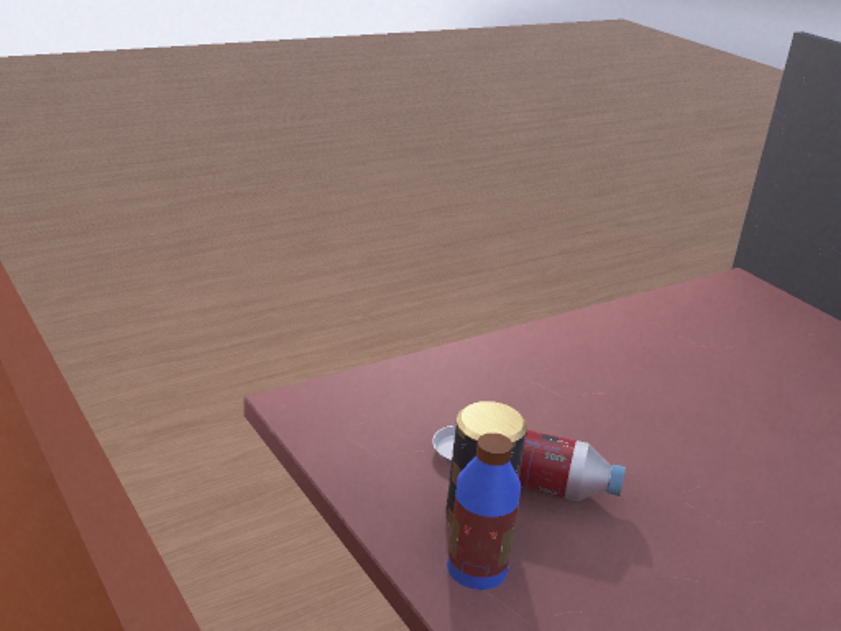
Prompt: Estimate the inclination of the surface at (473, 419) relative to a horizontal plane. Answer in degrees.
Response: 1

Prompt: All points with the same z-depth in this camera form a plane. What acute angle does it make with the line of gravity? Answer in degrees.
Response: 29

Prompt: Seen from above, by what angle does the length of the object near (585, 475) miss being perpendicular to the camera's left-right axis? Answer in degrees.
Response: 77

